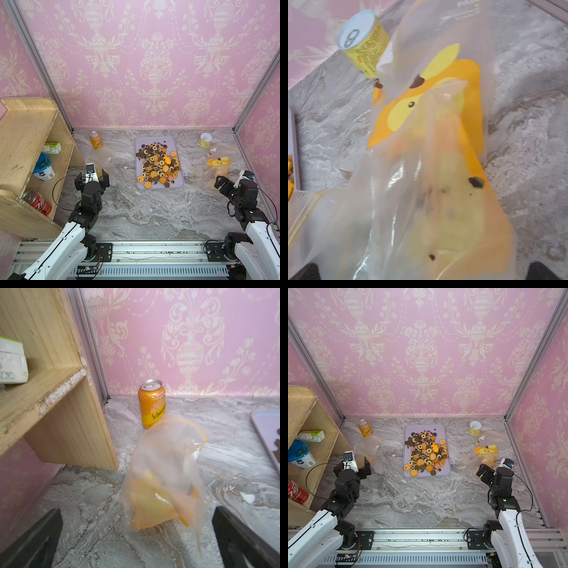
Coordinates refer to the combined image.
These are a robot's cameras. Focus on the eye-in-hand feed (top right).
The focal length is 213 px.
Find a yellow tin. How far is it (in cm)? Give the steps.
Pixel: (364, 42)
Edge pixels: (349, 59), (384, 28)
Size in pixels = √((384 − 349)² + (59 − 28)²) = 47 px
Actual size ≈ 6.8 cm
Depth = focal length × actual size ÷ size in pixels = 213 × 6.8 ÷ 47 = 30.8 cm
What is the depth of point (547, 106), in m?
0.216
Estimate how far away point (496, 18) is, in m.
0.296
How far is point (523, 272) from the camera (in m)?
0.170
